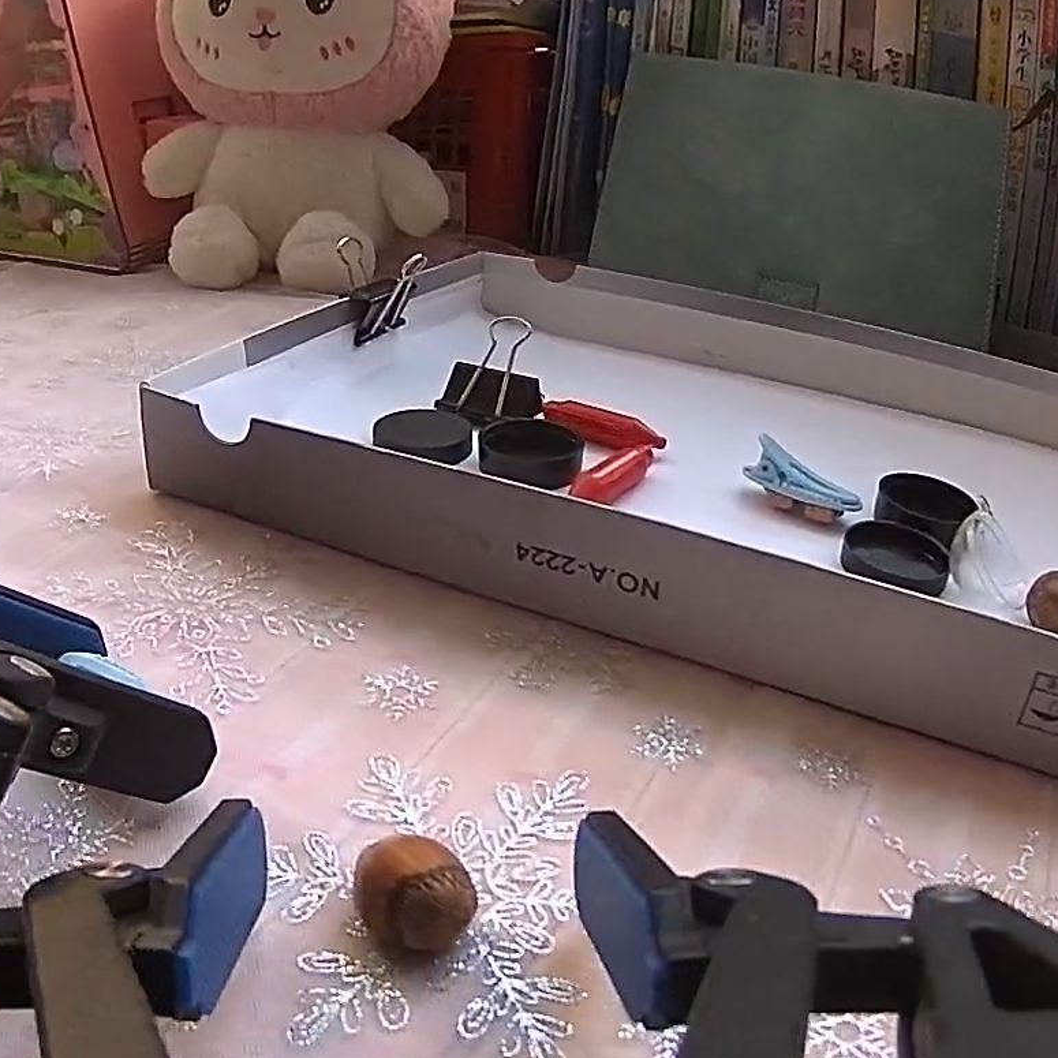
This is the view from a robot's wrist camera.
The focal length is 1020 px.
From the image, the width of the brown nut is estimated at 2.0 centimeters.
